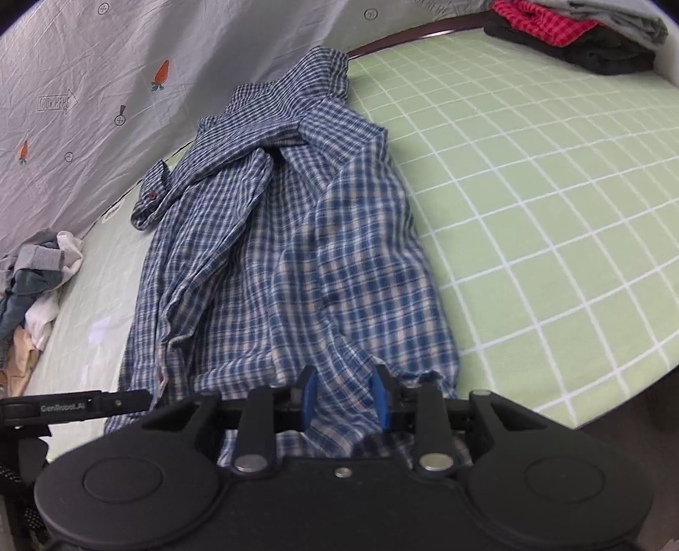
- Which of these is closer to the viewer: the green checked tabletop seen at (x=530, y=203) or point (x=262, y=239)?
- the green checked tabletop seen at (x=530, y=203)
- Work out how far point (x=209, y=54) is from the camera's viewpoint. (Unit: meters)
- 0.442 m
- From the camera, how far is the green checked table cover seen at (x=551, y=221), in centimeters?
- 19.0 cm
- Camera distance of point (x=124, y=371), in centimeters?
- 24.2 cm
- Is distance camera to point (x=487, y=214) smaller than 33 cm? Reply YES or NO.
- YES
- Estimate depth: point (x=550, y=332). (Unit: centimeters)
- 15.6 cm
